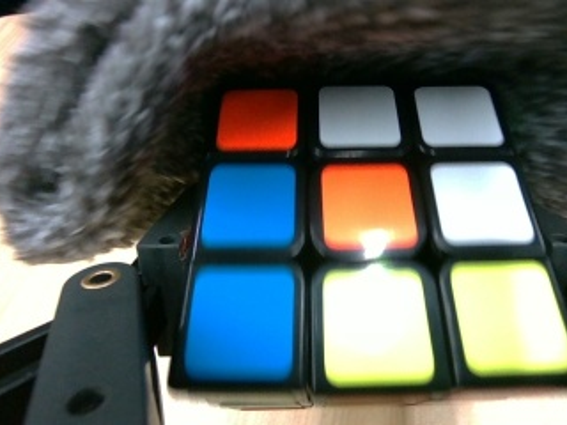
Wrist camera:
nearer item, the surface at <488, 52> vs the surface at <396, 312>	The surface at <396, 312>.
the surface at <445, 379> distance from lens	5.9 cm.
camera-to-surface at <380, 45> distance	9.5 cm.
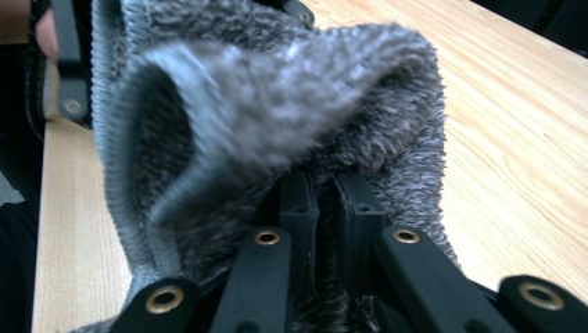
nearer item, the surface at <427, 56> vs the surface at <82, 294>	The surface at <427, 56>.
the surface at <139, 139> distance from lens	6.9 cm.
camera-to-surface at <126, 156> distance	7.0 cm.
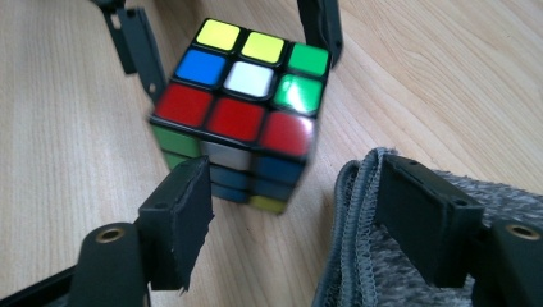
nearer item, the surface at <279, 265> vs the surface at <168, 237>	The surface at <168, 237>.
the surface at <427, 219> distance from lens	6.9 cm.
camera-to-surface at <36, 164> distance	13.5 cm.
